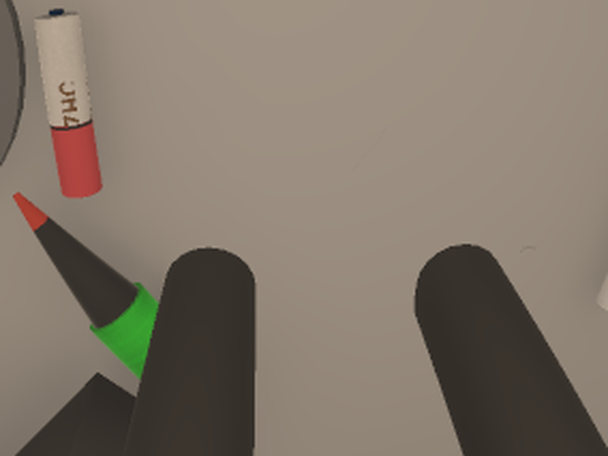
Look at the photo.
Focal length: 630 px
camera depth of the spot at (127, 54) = 5.5 in
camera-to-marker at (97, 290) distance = 5.9 in
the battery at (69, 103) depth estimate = 5.3 in
